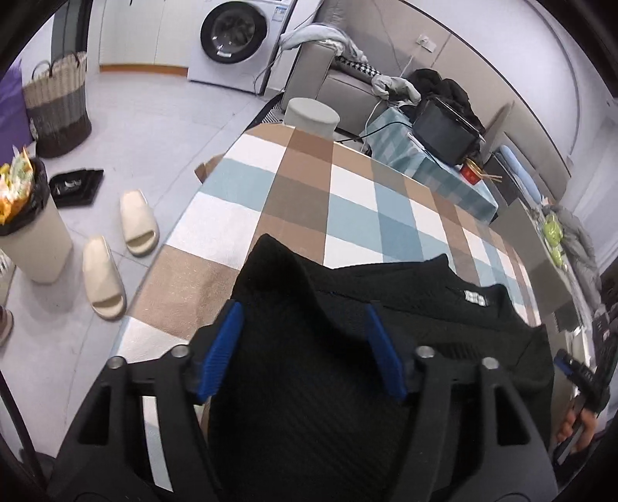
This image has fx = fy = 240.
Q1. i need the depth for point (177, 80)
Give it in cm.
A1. 139.2cm.

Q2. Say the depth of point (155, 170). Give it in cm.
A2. 81.7cm.

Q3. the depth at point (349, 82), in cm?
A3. 125.3cm.

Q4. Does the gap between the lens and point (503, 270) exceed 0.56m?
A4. No.

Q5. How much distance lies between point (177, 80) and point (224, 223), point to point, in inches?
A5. 80.4in.

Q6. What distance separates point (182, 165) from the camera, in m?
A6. 0.884m.

